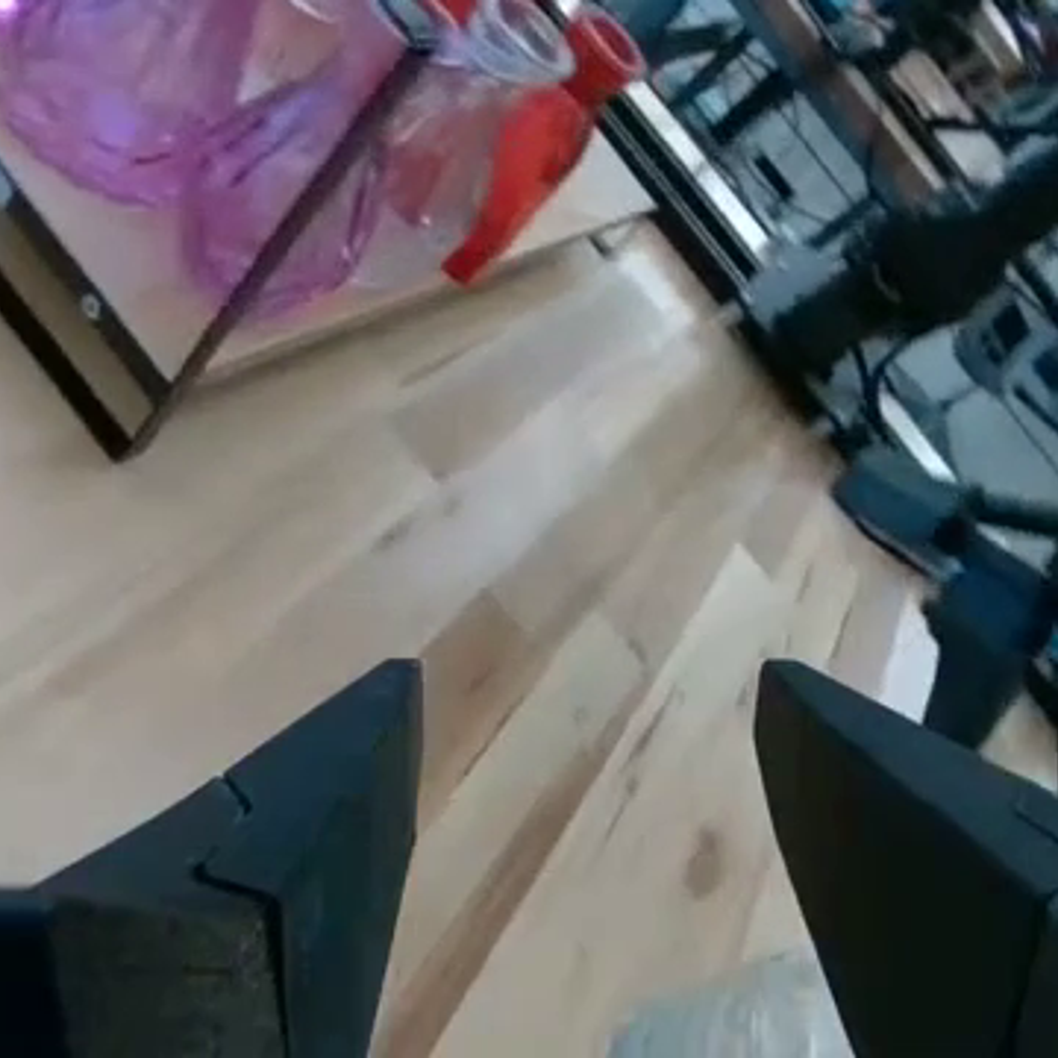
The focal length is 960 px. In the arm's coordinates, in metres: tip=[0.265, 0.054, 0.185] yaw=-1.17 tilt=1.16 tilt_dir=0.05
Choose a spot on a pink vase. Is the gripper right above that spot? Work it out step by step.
Pink vase: pixel (121, 69)
Where the gripper would land: (48, 1022)
Gap right in the image ≈ -0.081 m, ignoring height (the point only appears right of the landing spot because of the viewpoint)
Gap up in the image ≈ 0.230 m
Image right, in the arm's axes = (cos(yaw), sin(yaw)) = (cos(-1.17), sin(-1.17)) = (0.390, -0.921)
Image up, in the arm's axes = (-sin(yaw), cos(yaw)) = (0.921, 0.390)
Move = gap right * image right + gap up * image up = -0.081 * (0.390, -0.921) + 0.230 * (0.921, 0.390) = (0.180, 0.164) m
Target = tip + move = (0.265, 0.054) + (0.180, 0.164) = (0.445, 0.218) m
Distance to move = sqrt(0.180^2 + 0.164^2) = 0.244 m
Lined up (within 0.02 m)? 0.244 >= 0.02, so no
